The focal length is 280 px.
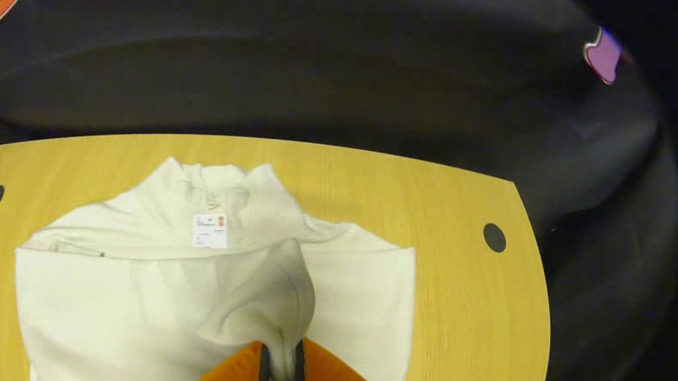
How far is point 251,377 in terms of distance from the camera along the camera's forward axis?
0.262ft

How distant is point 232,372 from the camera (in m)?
0.081

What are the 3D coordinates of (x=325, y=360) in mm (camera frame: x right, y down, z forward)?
(-2, 87, 102)

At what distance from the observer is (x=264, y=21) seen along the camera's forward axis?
9.99 inches

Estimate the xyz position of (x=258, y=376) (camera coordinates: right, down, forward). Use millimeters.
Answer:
(-29, 84, 81)

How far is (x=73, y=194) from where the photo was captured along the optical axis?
251 mm

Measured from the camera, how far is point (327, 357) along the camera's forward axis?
105mm

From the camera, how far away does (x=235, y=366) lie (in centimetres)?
8.6

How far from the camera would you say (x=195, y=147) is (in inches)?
14.49

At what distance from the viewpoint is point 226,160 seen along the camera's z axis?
361 millimetres

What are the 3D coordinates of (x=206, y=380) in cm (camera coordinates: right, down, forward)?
(-4.8, 8.3, 7.2)

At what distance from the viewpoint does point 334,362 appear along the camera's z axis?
0.100 meters
